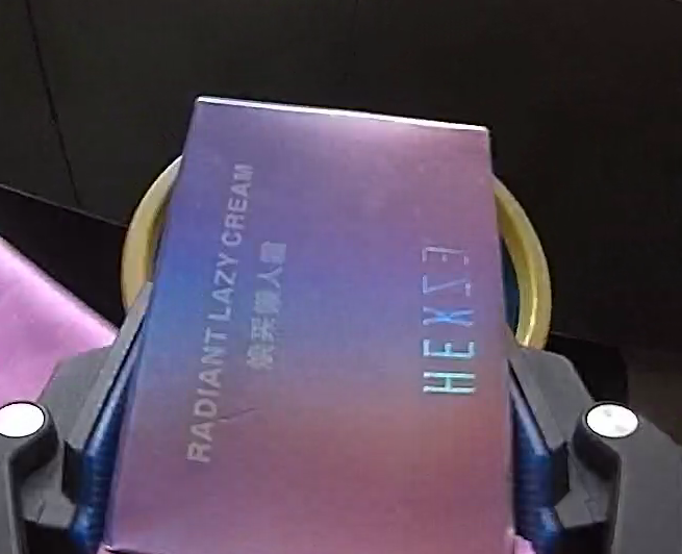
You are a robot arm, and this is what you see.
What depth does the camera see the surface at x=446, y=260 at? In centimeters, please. 10 centimeters
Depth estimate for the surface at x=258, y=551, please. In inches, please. 3 inches
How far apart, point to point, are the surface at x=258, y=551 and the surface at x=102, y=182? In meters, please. 0.94 meters
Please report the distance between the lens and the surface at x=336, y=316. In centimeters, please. 9 centimeters
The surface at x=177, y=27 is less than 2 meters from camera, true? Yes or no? yes
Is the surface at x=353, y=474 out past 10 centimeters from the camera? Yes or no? no
